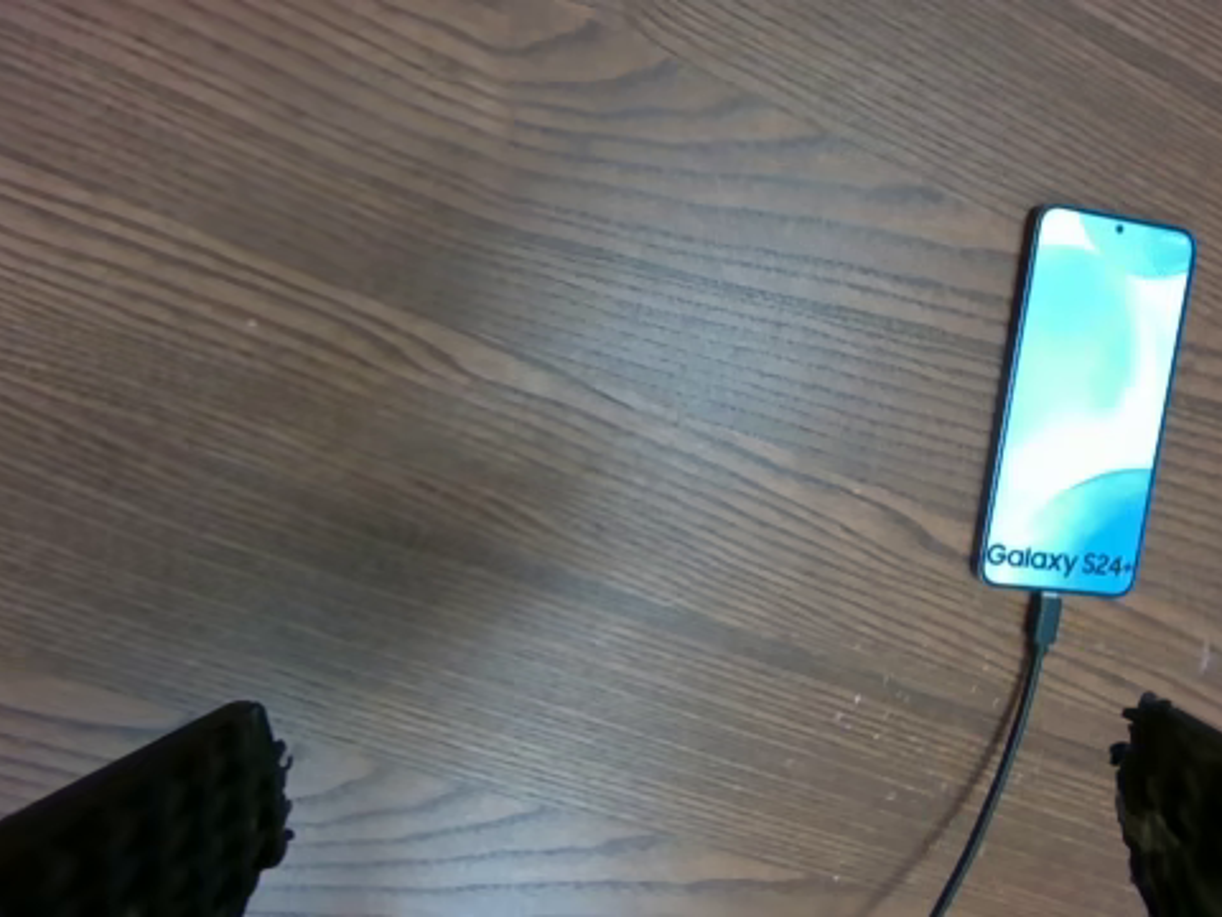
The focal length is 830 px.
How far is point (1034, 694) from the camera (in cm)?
35.7
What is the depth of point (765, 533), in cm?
32.9
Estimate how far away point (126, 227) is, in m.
0.273
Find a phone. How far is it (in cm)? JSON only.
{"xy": [1111, 263], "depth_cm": 33.6}
